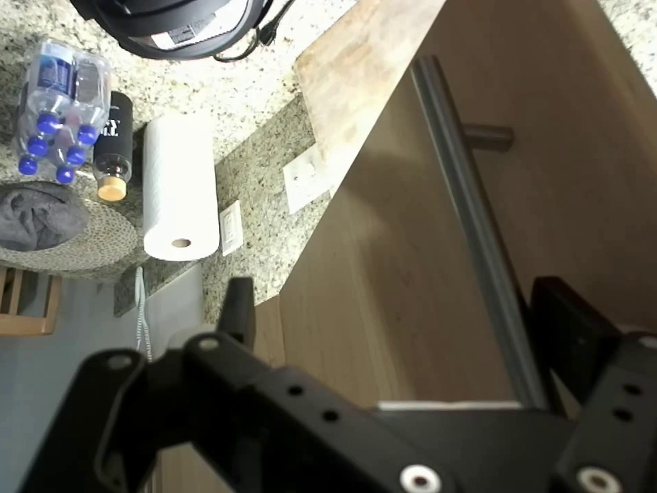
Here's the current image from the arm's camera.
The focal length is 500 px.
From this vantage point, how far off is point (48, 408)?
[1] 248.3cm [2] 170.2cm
[2]
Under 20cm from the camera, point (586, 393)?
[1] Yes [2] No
[1]
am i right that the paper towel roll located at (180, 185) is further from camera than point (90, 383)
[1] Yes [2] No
[1]
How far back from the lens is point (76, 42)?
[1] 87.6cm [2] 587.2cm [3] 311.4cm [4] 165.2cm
[1]
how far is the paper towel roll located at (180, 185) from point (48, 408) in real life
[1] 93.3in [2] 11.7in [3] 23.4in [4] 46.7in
[4]
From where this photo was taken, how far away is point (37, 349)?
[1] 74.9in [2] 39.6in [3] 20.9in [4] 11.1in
[1]
